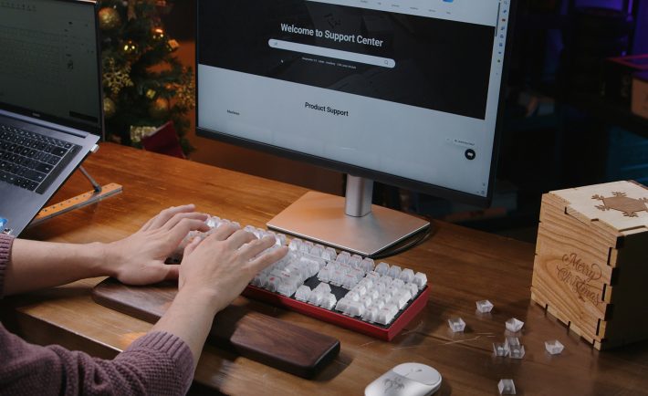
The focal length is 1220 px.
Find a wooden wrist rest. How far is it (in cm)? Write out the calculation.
Pixel: (231, 328)
Edge pixels: (94, 287), (331, 359)
Apparent size = sqrt((331 - 94)^2 + (359 - 287)^2) = 248 px
True size: about 34.1 cm
Distance = focal length * true size / apparent size = 1220 * 34.1 / 248 = 167.8 cm
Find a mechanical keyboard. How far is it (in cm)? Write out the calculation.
Pixel: (337, 286)
Edge pixels: (185, 240), (421, 309)
Apparent size = sqrt((421 - 185)^2 + (309 - 240)^2) = 246 px
True size: about 35.8 cm
Distance = focal length * true size / apparent size = 1220 * 35.8 / 246 = 177.5 cm
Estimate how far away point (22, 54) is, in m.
2.149
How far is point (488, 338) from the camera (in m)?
1.732
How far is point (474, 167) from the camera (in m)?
1.873
